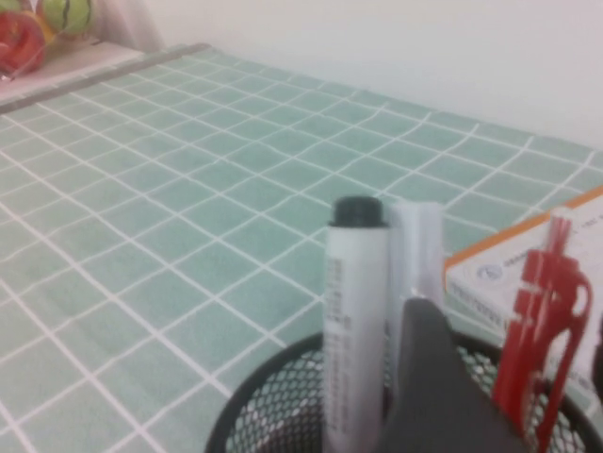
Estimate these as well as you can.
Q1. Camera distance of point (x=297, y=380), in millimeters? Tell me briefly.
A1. From where the picture was taken, point (x=297, y=380) is about 171 millimeters away.

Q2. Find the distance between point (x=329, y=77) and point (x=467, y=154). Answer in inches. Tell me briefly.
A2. The straight-line distance between point (x=329, y=77) and point (x=467, y=154) is 10.0 inches.

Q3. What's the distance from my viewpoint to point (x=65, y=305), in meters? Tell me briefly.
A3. The z-distance from the camera to point (x=65, y=305) is 0.367 meters.

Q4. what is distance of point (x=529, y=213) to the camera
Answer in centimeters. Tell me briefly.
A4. Point (x=529, y=213) sits 40.2 centimeters from the camera.

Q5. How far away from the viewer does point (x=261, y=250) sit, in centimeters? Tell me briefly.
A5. The z-distance from the camera to point (x=261, y=250) is 39.6 centimeters.

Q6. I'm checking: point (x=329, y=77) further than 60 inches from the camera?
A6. no

